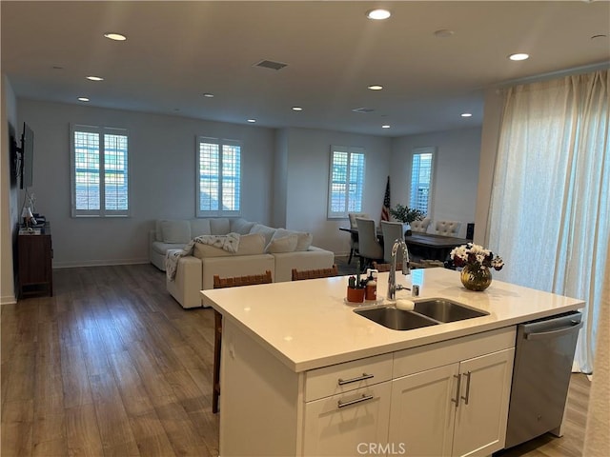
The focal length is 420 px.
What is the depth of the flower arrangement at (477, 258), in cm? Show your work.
Opposite edges: (449, 255), (503, 259)
True size: about 34.8 cm
Apparent size = sqrt((503 - 449)^2 + (259 - 255)^2) = 54 px
Distance from the camera = focal length * true size / apparent size = 420 * 34.8 / 54 = 270.7 cm
